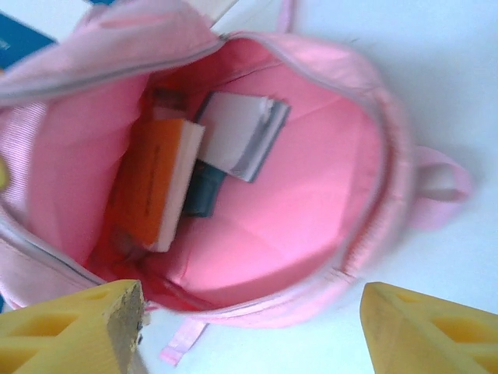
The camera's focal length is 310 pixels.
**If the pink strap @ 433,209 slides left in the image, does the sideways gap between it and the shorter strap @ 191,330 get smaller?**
yes

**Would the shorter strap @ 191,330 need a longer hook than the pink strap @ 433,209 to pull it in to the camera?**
yes

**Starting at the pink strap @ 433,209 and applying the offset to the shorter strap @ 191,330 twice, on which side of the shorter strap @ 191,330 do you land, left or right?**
left

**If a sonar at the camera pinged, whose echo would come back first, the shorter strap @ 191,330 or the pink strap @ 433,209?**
the pink strap

